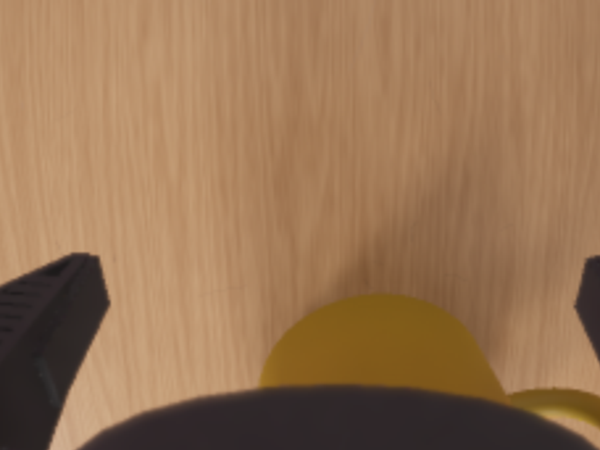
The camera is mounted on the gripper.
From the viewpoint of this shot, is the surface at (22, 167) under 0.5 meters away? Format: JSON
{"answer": true}
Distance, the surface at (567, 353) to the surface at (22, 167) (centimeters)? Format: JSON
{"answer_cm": 20.1}
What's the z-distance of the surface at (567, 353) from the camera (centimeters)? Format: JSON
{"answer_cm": 21.2}
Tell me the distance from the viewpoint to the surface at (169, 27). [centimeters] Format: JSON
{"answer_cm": 18.1}
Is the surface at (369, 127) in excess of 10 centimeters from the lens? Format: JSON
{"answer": true}
